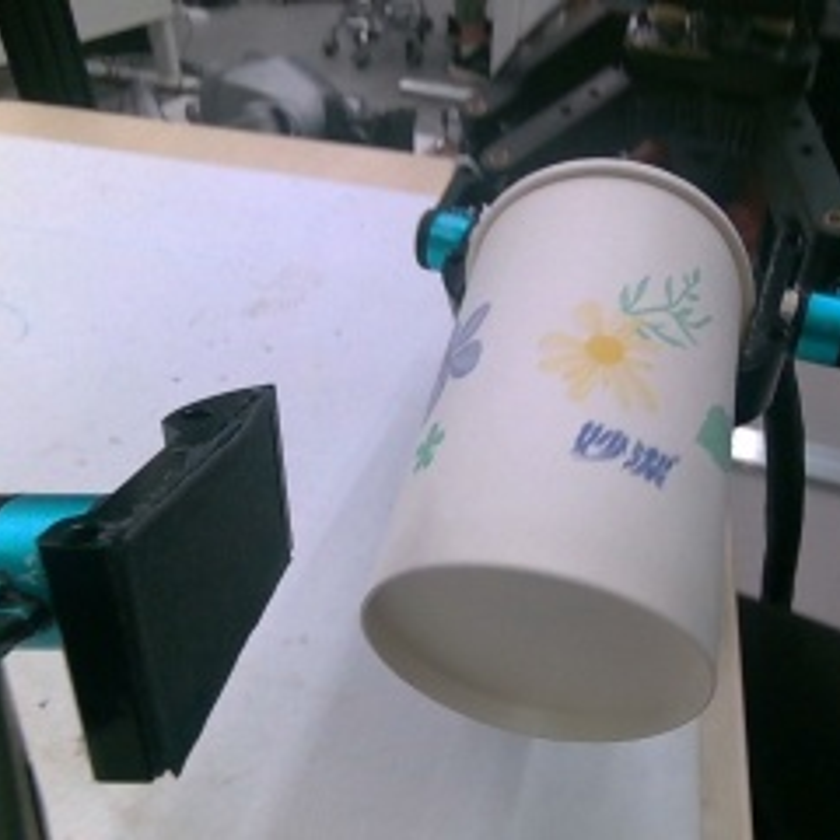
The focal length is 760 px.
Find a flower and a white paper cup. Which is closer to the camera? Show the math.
Flower: pixel (603, 358), depth ≈ 11.0 cm
White paper cup: pixel (547, 596), depth ≈ 8.0 cm
Depths: 8.0 < 11.0
Answer: white paper cup
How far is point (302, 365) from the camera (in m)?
0.34
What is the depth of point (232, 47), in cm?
291.6
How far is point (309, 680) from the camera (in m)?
0.22
